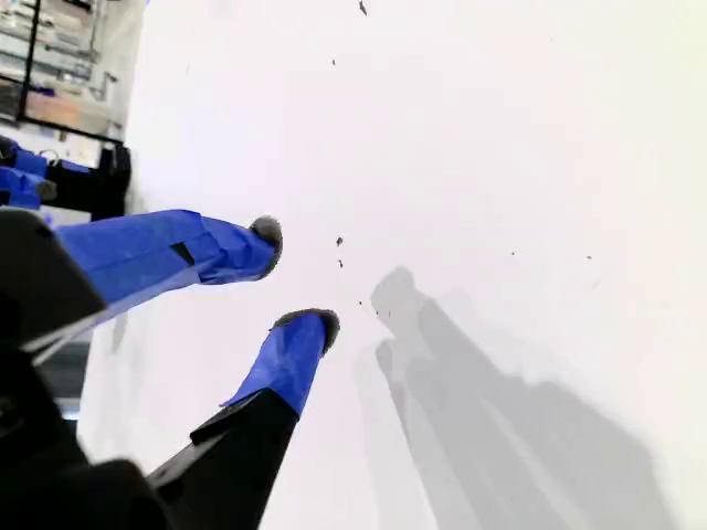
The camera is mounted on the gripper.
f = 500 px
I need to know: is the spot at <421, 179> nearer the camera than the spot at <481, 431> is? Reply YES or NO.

NO

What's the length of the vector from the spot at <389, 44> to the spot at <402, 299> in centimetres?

Close to 8.4 centimetres.

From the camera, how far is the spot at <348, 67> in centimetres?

Depth: 18.3 centimetres.

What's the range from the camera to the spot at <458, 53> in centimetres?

13.5 centimetres from the camera.

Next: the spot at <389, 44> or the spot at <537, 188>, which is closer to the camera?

The nearer one is the spot at <537, 188>.

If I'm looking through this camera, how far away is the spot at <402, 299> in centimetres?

14.3 centimetres.

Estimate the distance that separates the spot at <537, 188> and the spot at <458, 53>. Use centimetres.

Around 4.9 centimetres, point to point.

